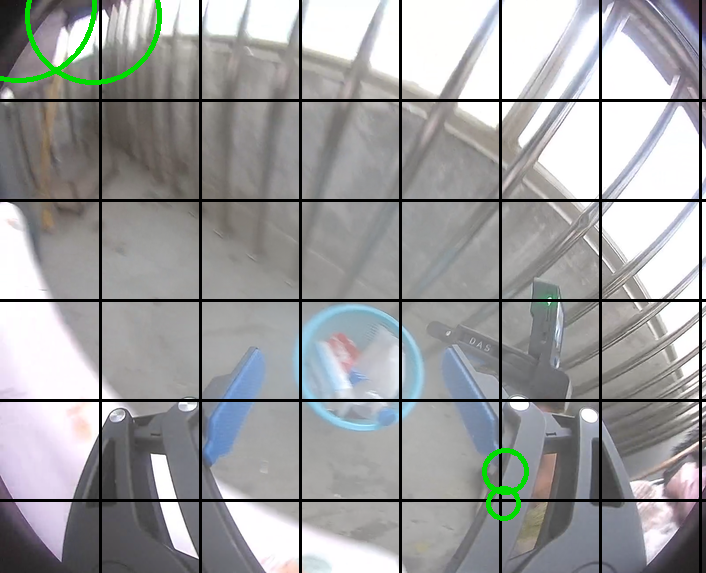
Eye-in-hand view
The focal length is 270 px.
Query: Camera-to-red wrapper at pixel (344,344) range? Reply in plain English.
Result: In this image, the depth of the red wrapper at pixel (344,344) is roughly 58.5 centimetres.
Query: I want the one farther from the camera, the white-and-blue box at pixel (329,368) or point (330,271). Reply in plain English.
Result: Of the white-and-blue box at pixel (329,368) and point (330,271), the one sitting further away is point (330,271).
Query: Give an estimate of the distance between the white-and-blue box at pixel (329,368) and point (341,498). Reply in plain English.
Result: From the white-and-blue box at pixel (329,368) to point (341,498) it is 34.1 centimetres.
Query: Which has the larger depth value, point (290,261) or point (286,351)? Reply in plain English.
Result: Of point (290,261) and point (286,351), the more remote from the camera is point (290,261).
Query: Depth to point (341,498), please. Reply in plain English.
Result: The distance from the camera to point (341,498) is 48.9 centimetres.
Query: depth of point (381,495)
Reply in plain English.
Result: From where the picture was taken, point (381,495) is about 51.5 centimetres away.
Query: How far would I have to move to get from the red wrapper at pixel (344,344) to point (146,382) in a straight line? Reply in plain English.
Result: Point (146,382) lies at a distance from the red wrapper at pixel (344,344) of about 52.1 centimetres.
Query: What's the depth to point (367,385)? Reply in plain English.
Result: The z-distance from the camera to point (367,385) is 52.3 centimetres.
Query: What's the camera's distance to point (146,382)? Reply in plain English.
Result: The z-distance from the camera to point (146,382) is 49.5 centimetres.
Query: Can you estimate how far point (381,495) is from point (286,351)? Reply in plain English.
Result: The Euclidean distance from point (286,351) to point (381,495) measures 45.6 centimetres.
